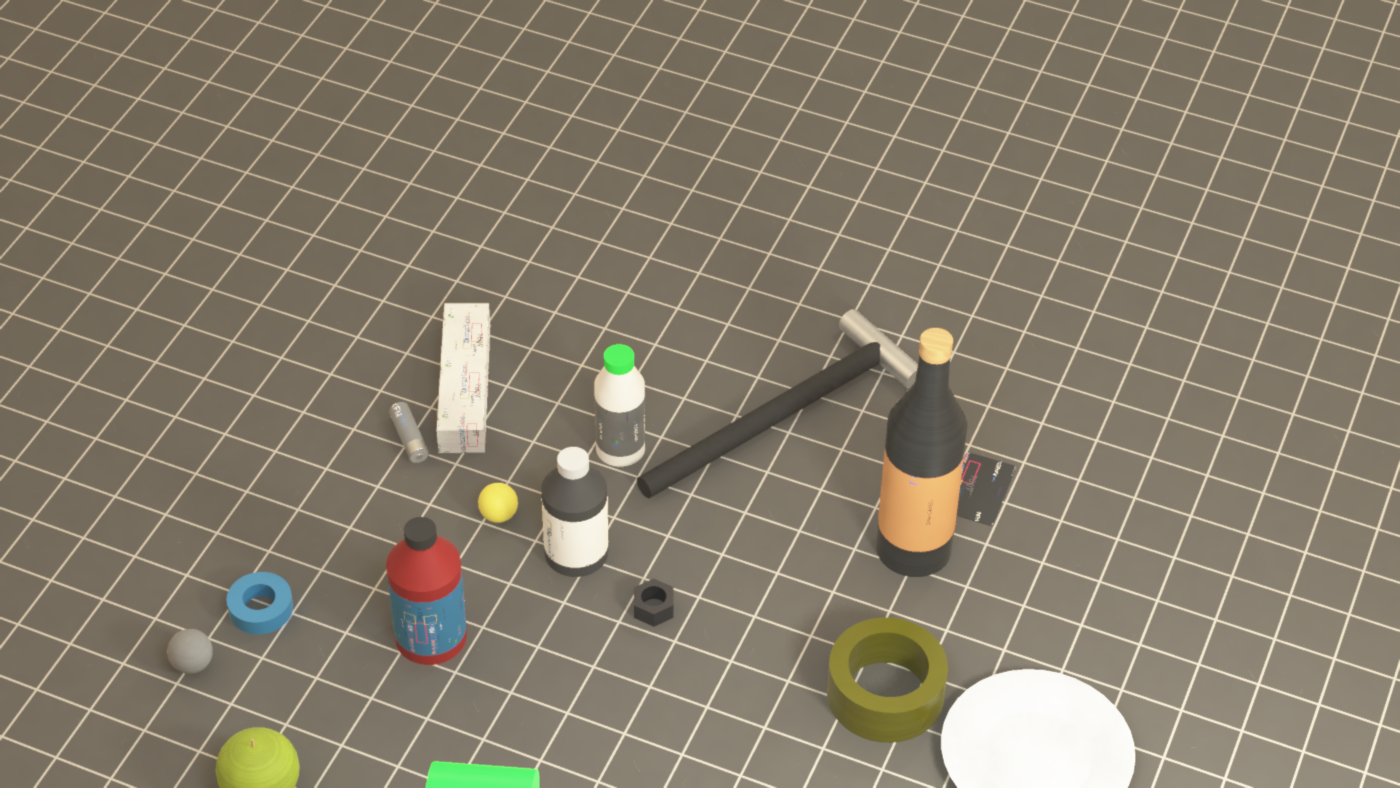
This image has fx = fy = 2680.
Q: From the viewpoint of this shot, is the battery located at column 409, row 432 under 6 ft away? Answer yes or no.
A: no
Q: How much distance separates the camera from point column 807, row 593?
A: approximately 8.7 ft
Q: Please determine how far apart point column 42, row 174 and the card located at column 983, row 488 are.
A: approximately 3.7 ft
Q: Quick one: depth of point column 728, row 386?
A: approximately 9.3 ft
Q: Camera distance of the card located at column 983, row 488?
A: approximately 9.0 ft
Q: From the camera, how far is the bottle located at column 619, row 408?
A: approximately 8.8 ft
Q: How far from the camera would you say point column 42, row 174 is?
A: approximately 10.0 ft
